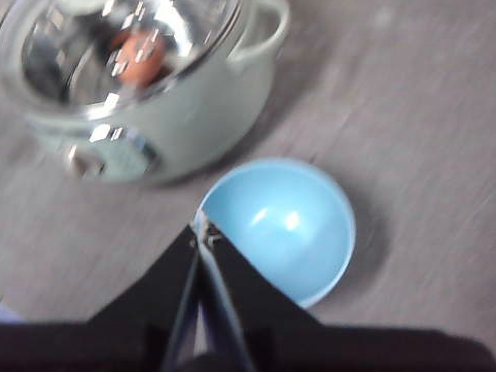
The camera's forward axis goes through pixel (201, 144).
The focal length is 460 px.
If the gripper had to move its fingertip point to the brown egg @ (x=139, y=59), what x, y, z displacement in mm along the camera axes (x right, y down, z forward) would that be?
Answer:
[-61, -110, 324]
Work out the vector from the gripper's fingertips to the lid, giving x, y, z in mm along the camera axes x right, y down, z forward.
Answer:
[-77, -159, 352]
